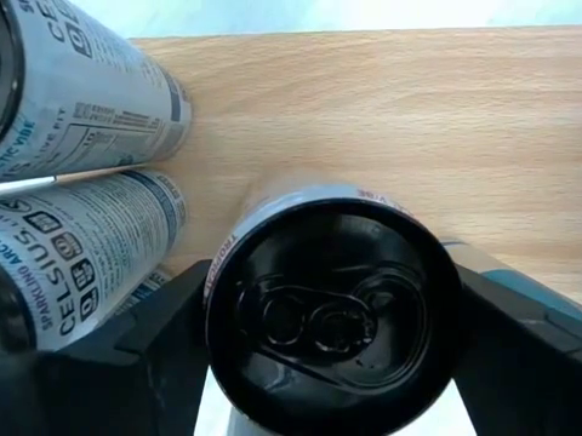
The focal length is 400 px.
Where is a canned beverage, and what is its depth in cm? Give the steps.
Pixel: (334, 284)
Endpoints: (206, 302), (458, 302)
Span in the image = 458 − 206 = 252 px
Real span ≈ 5.6 cm
Depth = focal length × real span ÷ span in the image = 400 × 5.6 ÷ 252 = 8.9 cm
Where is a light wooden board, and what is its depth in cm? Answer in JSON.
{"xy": [475, 121], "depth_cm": 23.1}
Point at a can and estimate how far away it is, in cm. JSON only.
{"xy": [34, 98], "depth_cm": 8.0}
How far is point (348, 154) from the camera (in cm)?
23.3
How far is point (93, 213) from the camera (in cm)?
12.6
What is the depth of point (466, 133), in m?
0.232
